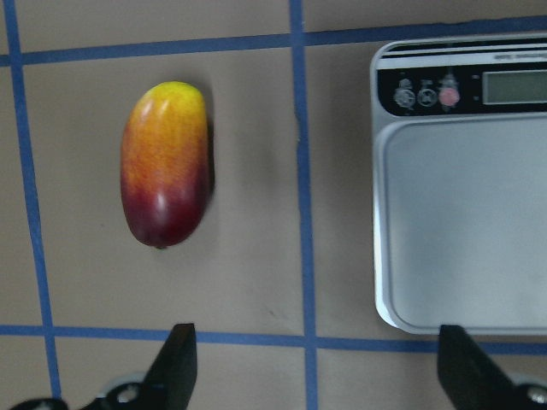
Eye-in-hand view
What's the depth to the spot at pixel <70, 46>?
Estimated at 33.2cm.

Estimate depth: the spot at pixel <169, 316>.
It's 36.4cm away.

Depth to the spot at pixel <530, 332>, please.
30.8cm from the camera.

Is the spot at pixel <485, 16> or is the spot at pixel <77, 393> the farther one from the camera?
My answer is the spot at pixel <77, 393>.

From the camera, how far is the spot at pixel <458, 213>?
The depth is 30.1cm.

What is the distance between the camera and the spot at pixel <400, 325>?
Around 31.2cm.

